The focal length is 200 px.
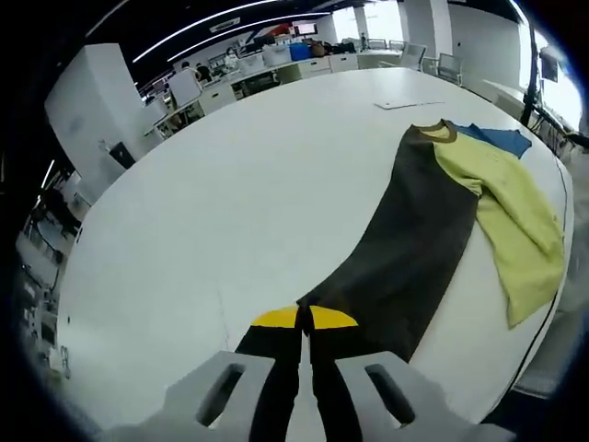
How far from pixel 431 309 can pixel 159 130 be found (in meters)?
3.08

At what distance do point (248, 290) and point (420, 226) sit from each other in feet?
0.67

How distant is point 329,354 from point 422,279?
0.460 feet

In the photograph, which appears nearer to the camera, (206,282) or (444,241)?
(444,241)

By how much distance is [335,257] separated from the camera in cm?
20.6

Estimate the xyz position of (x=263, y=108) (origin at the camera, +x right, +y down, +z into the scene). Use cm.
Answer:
(-13.8, -39.7, 57.6)

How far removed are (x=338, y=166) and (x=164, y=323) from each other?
351mm

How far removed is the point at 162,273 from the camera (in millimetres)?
238

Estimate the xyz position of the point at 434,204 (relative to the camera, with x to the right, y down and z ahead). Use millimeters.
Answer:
(165, -24, 204)

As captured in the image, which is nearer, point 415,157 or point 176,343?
point 176,343

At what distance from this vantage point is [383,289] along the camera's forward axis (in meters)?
0.16

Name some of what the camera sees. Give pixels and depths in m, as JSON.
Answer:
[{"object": "dark sleeve", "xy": [406, 249], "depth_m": 0.179}, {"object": "white table", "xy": [230, 184], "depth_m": 0.329}]

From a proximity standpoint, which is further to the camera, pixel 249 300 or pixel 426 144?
pixel 426 144

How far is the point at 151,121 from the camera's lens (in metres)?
1.50

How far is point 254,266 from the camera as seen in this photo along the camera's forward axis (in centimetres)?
21.8

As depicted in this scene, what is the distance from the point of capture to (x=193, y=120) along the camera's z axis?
12.109 feet

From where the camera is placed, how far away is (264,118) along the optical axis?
50.2 cm

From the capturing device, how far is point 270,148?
0.38 m
